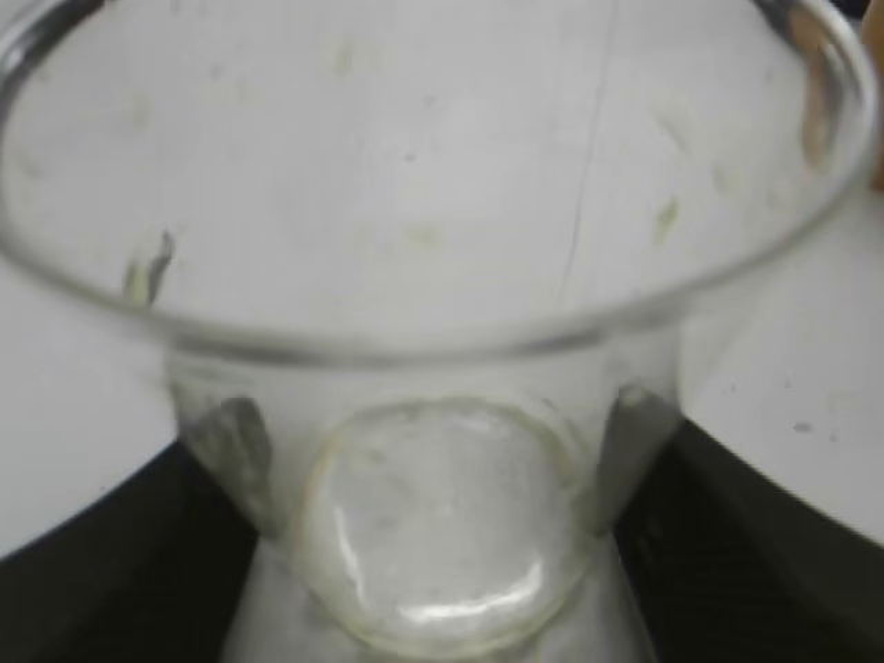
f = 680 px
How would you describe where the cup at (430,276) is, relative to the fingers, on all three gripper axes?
0.0 inches left / 0.1 inches up / 2.9 inches forward.

